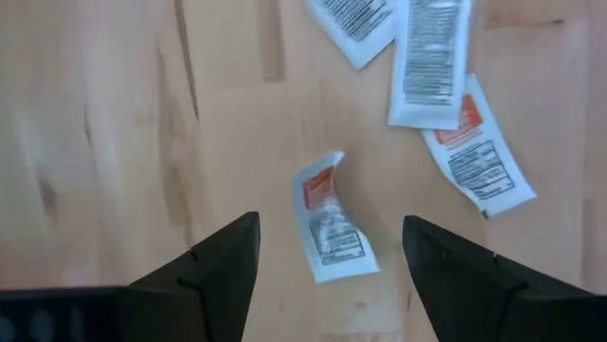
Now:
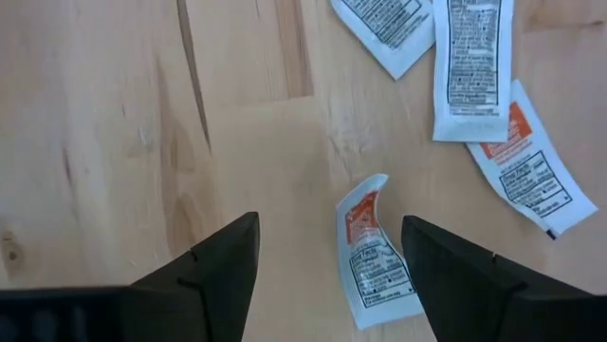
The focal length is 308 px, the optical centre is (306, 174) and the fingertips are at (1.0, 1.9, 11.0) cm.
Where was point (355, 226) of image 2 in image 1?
[314, 194]
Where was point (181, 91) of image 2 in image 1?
[177, 74]
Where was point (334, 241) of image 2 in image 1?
[293, 205]
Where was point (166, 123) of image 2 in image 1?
[164, 99]
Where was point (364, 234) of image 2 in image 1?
[324, 202]
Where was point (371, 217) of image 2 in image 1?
[329, 188]
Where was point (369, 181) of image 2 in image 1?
[327, 157]
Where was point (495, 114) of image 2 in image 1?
[448, 104]
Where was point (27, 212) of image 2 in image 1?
[59, 166]
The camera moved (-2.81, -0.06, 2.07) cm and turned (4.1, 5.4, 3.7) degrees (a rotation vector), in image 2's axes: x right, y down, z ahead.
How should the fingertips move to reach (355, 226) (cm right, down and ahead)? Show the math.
In image 1: (314, 194)
Lens distortion: small
Without the rotation = (314, 194) rotated by (-4.1, -5.4, -3.7) degrees = (287, 217)
Disparity in x = 287 - 355 = -68 px
Pixels from centre = 287 - 306 = -19 px
Depth = (focal length * move right - pixels from centre * move ahead) / disparity = (308 * (-2.81) - (-19) * 2.07) / (-68) = (-865.48 - (-39.33)) / (-68) = -826.15 / (-68) = 12.1 cm
Right of the camera = (x - centre x) * depth / focal length = (355 - 306) * 12.1 / 308 = 1.9 cm
Down from the camera = (y - centre y) * depth / focal length = (226 - 174) * 12.1 / 308 = 2.0 cm
Offset = (right, down, depth) - fingertips = (1.9, 2.0, 12.1) - (1.0, 1.9, 11.0) = (0.9, 0.1, 1.1) cm
If I closed now, would that point be between the fingertips? maybe
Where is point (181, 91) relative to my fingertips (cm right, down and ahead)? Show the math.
In image 1: (177, 74)
Lens distortion: small
Without the rotation = (177, 74) rotated by (-4.1, -5.4, -3.7) degrees = (139, 103)
Disparity in x = 139 - 181 = -42 px
Pixels from centre = 139 - 306 = -167 px
Depth = (focal length * move right - pixels from centre * move ahead) / disparity = (308 * (-2.81) - (-167) * 2.07) / (-42) = (-865.48 - (-345.69)) / (-42) = -519.79 / (-42) = 12.4 cm
Right of the camera = (x - centre x) * depth / focal length = (181 - 306) * 12.4 / 308 = -5.0 cm
Down from the camera = (y - centre y) * depth / focal length = (91 - 174) * 12.4 / 308 = -3.3 cm
Offset = (right, down, depth) - fingertips = (-5.0, -3.3, 12.4) - (1.0, 1.9, 11.0) = (-6.0, -5.2, 1.4) cm
If I closed now, would that point be between the fingertips? no
